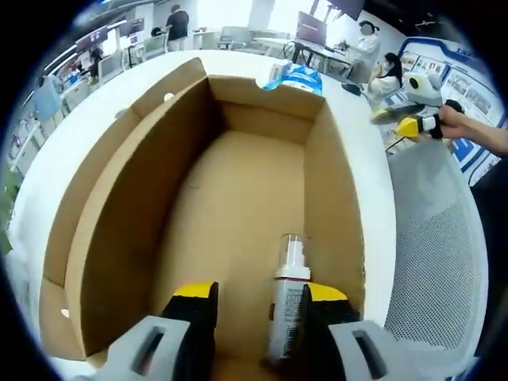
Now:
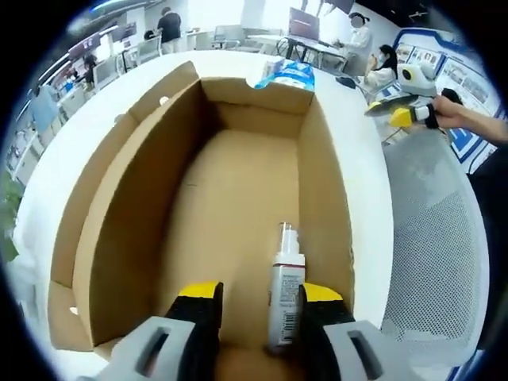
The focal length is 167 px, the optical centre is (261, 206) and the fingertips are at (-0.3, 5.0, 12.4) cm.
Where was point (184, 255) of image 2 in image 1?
[182, 257]
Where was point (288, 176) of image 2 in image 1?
[294, 182]
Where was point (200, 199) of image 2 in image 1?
[202, 201]
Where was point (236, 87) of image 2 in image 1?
[244, 87]
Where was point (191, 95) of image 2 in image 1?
[197, 93]
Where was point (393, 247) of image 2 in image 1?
[395, 259]
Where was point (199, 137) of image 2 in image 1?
[204, 137]
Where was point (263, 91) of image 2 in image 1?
[272, 93]
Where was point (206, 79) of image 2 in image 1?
[214, 77]
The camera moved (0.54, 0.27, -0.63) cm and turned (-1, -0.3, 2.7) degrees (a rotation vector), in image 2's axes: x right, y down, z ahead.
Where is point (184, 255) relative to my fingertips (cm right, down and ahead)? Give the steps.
In image 1: (182, 257)
Lens distortion: too large to triangulate
Depth ≈ 15.2 cm
Right of the camera ≈ -7.8 cm
Down from the camera ≈ 4.9 cm
Offset = (right, down, depth) - fingertips = (-7.8, 4.9, 15.2) - (-0.3, 5.0, 12.4) = (-7.5, -0.1, 2.8) cm
Between the fingers? no
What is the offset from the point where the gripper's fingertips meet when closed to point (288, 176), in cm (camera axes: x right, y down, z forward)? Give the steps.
In image 1: (294, 182)
Lens distortion: small
Corrected for the turn = (294, 182) rotated by (1, 0.3, -2.7) degrees = (294, 177)
Parallax in x = 294 - 288 = 6 px, too small to triangulate
Depth ≈ 21.0 cm
Right of the camera ≈ 3.5 cm
Down from the camera ≈ -3.9 cm
Offset = (right, down, depth) - fingertips = (3.5, -3.9, 21.0) - (-0.3, 5.0, 12.4) = (3.8, -8.9, 8.6) cm
Between the fingers? no
